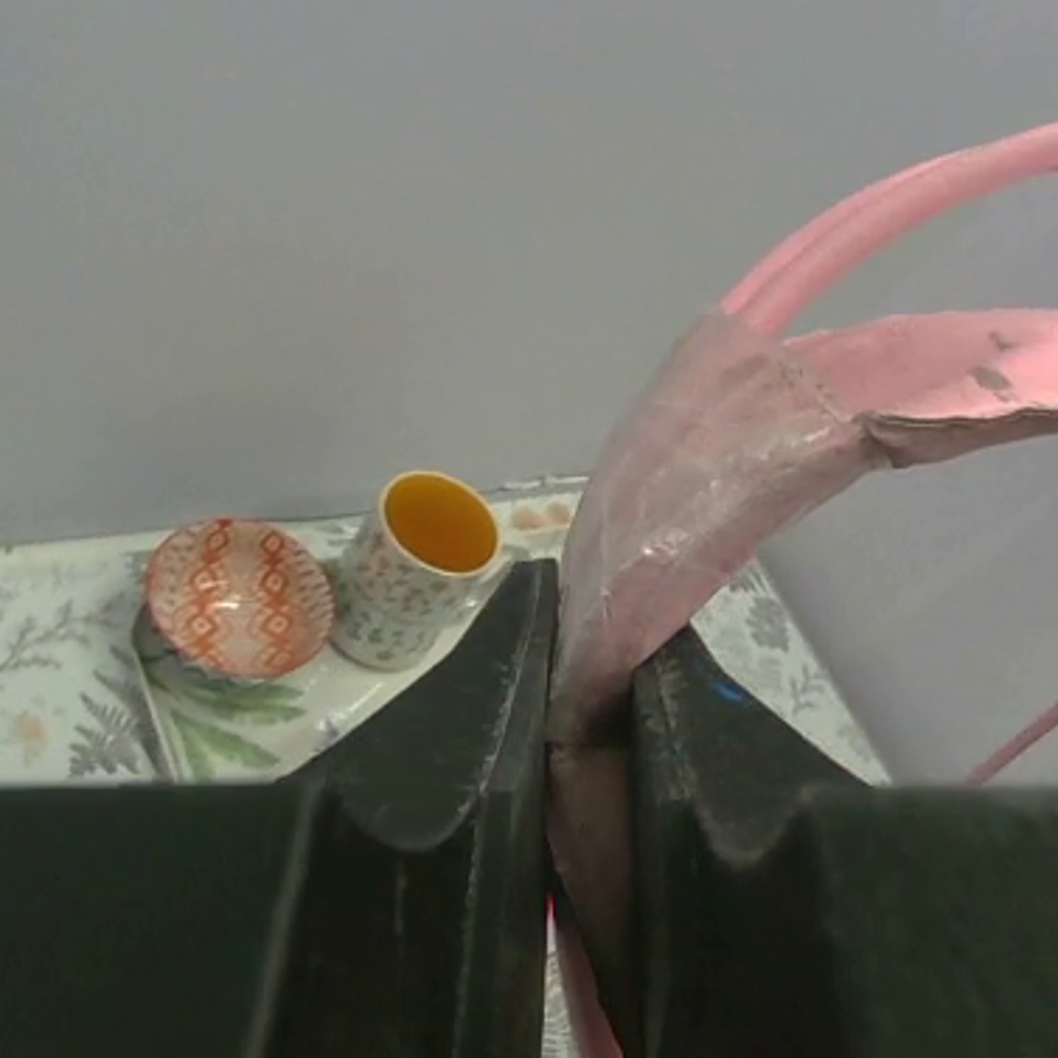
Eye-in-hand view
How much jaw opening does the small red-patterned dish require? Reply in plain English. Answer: I'd put it at 11.6 cm.
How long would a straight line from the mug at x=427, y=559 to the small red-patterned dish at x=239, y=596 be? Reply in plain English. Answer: The distance is about 12.7 cm.
